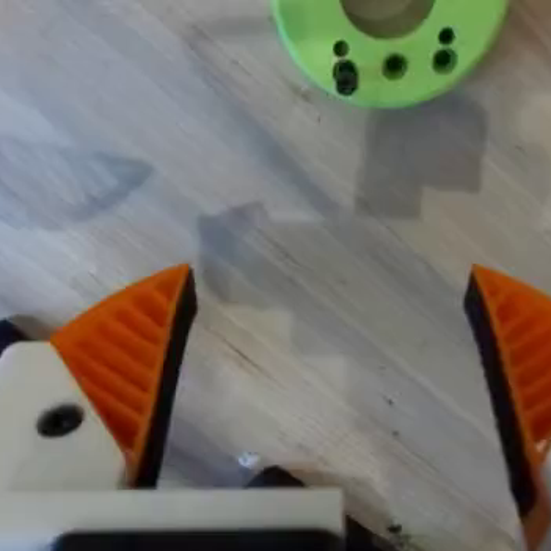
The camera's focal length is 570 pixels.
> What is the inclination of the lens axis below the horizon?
64°.
